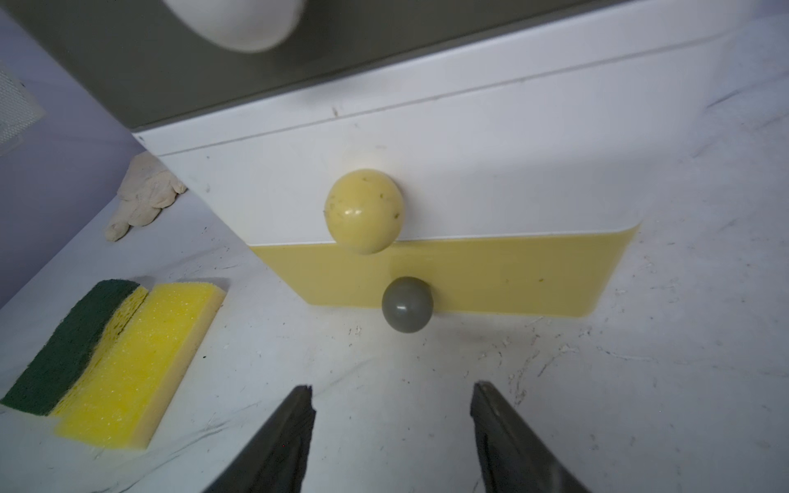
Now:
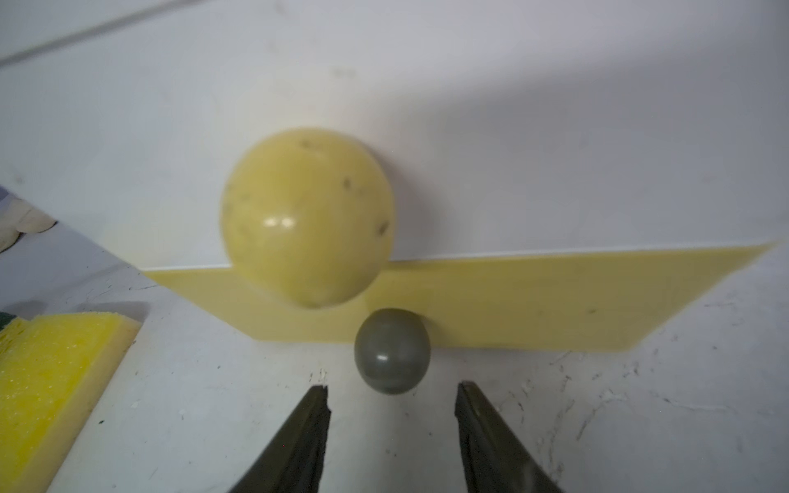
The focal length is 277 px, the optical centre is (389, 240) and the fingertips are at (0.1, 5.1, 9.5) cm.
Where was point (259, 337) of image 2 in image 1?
[313, 302]
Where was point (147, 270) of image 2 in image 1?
[252, 245]
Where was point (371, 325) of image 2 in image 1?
[393, 287]
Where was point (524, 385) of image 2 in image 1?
[504, 340]
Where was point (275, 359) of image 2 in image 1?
[324, 318]
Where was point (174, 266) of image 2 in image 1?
[271, 243]
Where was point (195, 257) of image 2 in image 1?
[286, 237]
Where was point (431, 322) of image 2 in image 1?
[434, 289]
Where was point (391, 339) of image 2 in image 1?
[407, 296]
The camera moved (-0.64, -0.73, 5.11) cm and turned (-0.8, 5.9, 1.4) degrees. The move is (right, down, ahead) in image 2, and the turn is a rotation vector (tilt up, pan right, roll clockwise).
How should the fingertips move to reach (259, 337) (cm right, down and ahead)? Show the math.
Match in image 1: (313, 302)
Lens distortion: small
With the camera's turn undone = (313, 302) rotated by (0.8, -5.9, -1.4) degrees = (283, 302)
Shift in y = 302 − 337 = -35 px
Pixels from centre = 302 − 240 = 62 px
Depth = (focal length × move down − pixels from centre × move ahead) ÷ shift = (277 × (-0.73) − 62 × 5.11) ÷ (-35) = (-202.21 − 316.82) ÷ (-35) = -519.03 ÷ (-35) = 14.8 cm
Right of the camera ≈ -7.0 cm
Down from the camera ≈ 4.8 cm
Offset = (right, down, depth) − fingertips = (-7.0, 4.8, 14.8) − (0.1, 5.1, 9.5) = (-7.1, -0.3, 5.3) cm
Between the fingers? no
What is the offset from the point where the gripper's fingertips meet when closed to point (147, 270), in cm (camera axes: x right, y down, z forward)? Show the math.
Match in image 1: (252, 245)
Lens distortion: small
With the camera's turn undone = (252, 245) rotated by (0.8, -5.9, -1.4) degrees = (215, 245)
Shift in x = 215 − 147 = 68 px
Pixels from centre = 215 − 389 = -174 px
Depth = (focal length × move right − pixels from centre × move ahead) ÷ shift = (277 × (-0.64) − (-174) × 5.11) ÷ 68 = (-177.28 − (-889.14)) ÷ 68 = 711.86 ÷ 68 = 10.5 cm
Right of the camera = (x − centre x) × depth ÷ focal length = (147 − 389) × 10.5 ÷ 277 = -9.2 cm
Down from the camera = (y − centre y) × depth ÷ focal length = (270 − 240) × 10.5 ÷ 277 = 1.1 cm
Offset = (right, down, depth) − fingertips = (-9.2, 1.1, 10.5) − (0.1, 5.1, 9.5) = (-9.3, -4.0, 1.0) cm
Between the fingers? no
